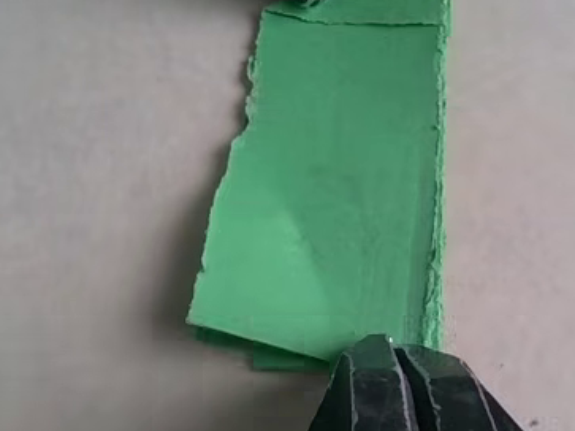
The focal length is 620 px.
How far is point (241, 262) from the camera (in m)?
0.108
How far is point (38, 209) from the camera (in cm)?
11.7
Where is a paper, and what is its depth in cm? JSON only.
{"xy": [325, 233], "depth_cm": 11.1}
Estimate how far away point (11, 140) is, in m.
0.123
